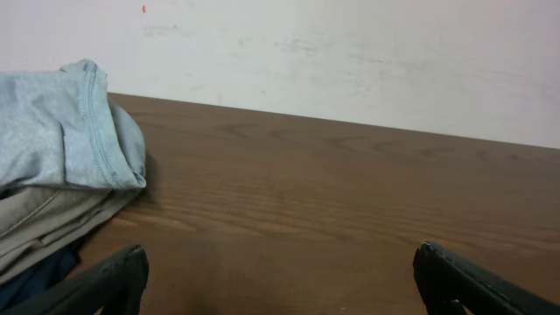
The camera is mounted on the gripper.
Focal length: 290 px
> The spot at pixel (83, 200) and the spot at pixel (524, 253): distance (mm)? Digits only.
509
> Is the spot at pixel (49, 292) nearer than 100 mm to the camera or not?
Yep
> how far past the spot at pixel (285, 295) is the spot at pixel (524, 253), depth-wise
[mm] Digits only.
97
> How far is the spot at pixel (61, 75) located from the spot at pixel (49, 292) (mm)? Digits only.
283
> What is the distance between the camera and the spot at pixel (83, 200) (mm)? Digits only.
253
